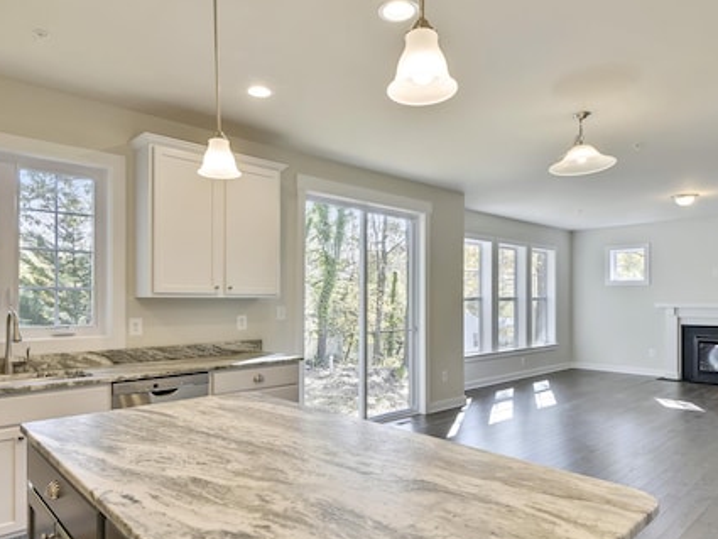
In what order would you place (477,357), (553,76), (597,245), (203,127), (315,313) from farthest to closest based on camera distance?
(597,245) → (477,357) → (315,313) → (203,127) → (553,76)

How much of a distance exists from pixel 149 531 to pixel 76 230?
274 centimetres

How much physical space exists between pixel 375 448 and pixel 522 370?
7.03 meters

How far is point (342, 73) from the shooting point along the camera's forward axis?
2.80 m

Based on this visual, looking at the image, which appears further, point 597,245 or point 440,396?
point 597,245

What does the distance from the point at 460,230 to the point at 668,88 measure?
9.67ft

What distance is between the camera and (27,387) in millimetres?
2361

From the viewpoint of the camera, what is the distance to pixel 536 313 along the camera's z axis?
8.41 meters

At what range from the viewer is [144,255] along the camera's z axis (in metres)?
3.15

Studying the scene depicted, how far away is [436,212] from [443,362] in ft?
5.43

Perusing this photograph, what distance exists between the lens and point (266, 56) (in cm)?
262

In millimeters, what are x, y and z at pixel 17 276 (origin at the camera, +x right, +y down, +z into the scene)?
(-1972, 46, 2882)

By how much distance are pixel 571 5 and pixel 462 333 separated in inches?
159

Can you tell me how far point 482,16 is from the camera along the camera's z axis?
88.4 inches

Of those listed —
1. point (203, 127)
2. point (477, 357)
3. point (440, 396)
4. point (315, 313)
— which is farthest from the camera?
point (477, 357)

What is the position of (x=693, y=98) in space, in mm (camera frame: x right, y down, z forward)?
(2051, -1035, 3146)

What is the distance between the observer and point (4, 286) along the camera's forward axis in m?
2.83

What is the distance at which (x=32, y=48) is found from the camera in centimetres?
254

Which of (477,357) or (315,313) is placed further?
(477,357)

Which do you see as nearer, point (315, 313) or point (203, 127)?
point (203, 127)

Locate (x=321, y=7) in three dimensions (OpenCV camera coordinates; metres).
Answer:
(-0.16, -1.10, 2.20)

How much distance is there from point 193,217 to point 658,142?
140 inches

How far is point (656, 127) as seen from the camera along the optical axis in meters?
3.65
